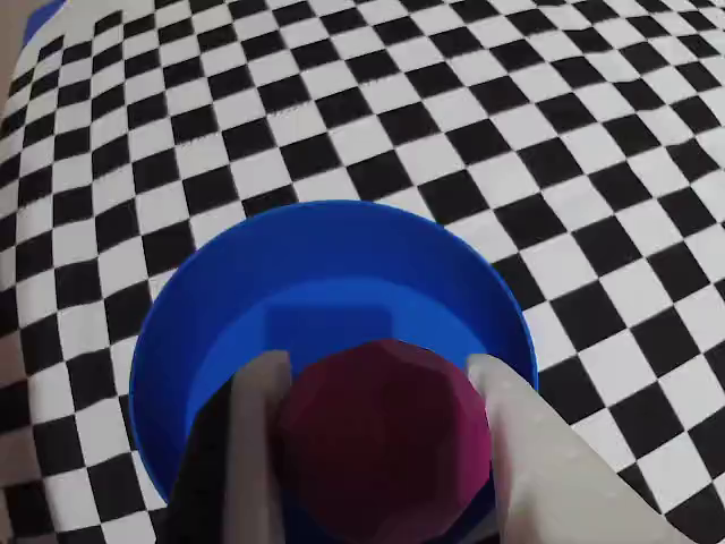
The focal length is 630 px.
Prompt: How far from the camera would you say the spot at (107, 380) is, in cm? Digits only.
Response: 18.6

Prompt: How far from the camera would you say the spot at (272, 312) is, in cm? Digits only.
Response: 19.7

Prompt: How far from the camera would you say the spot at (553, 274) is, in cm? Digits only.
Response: 20.2

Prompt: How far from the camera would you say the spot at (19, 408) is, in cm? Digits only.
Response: 17.9

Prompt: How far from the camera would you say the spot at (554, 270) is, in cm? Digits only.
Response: 20.3

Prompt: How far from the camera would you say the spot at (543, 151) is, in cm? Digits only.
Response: 23.0

